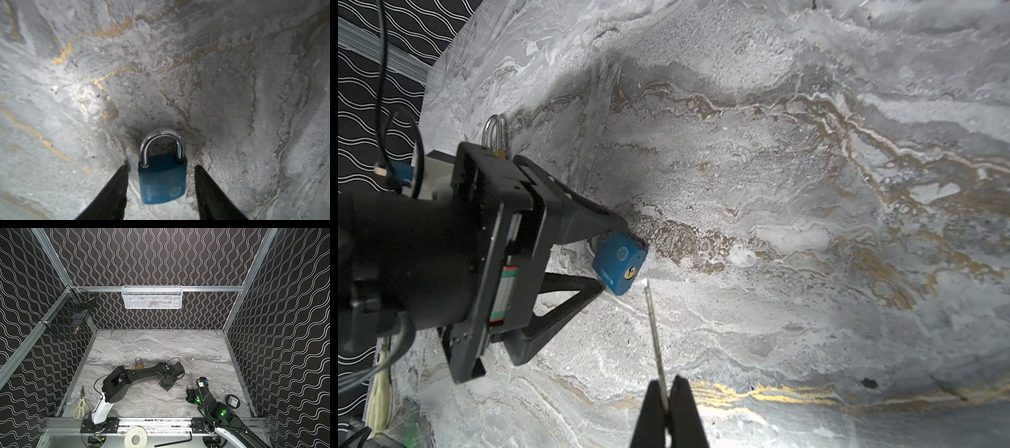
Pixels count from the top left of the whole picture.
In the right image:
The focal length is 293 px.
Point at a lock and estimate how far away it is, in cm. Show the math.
Location: (620, 265)
Opposite edges: (601, 280), (628, 231)
Size in pixels = sqrt((628 - 601)^2 + (280 - 231)^2) = 56 px
Actual size: about 3.9 cm
Depth = focal length * actual size / size in pixels = 293 * 3.9 / 56 = 20.4 cm
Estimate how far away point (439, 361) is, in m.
0.384
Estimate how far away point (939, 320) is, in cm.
12.1
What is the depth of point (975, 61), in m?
0.130
